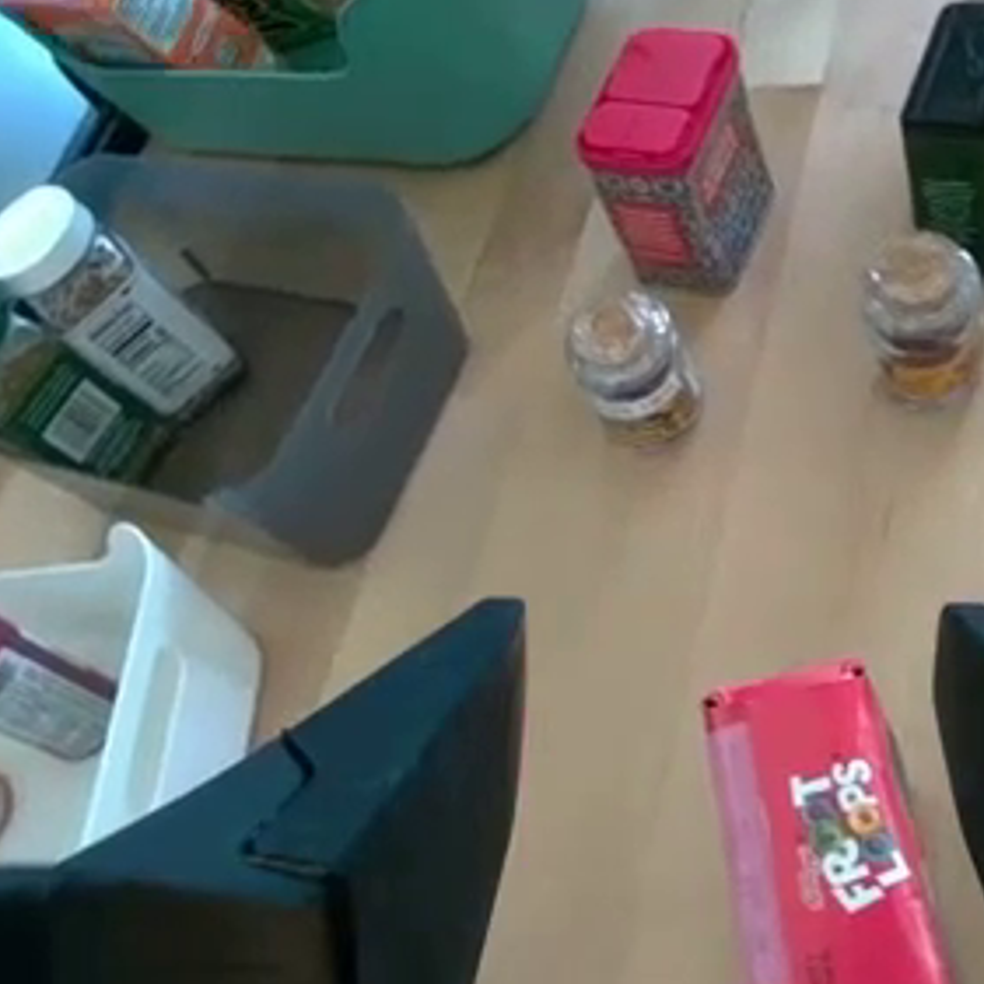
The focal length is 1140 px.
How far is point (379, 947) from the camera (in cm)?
6.5
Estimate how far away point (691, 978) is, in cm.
34.3
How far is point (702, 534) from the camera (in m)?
0.415
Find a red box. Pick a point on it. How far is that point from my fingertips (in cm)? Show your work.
Where the fingertips would meet: pixel (728, 650), depth: about 11.0 cm
Red box: pixel (817, 831), depth: about 23.0 cm
Ahead = object depth - fingertip depth = 23.0 - 11.0 = 12.0 cm
Right of the fingertips: about 2.9 cm
Down from the fingertips: about 5.8 cm
Distance = sqrt(ahead^2 + right^2 + down^2) = sqrt(12.0^2 + 2.9^2 + 5.8^2) = 13.6 cm
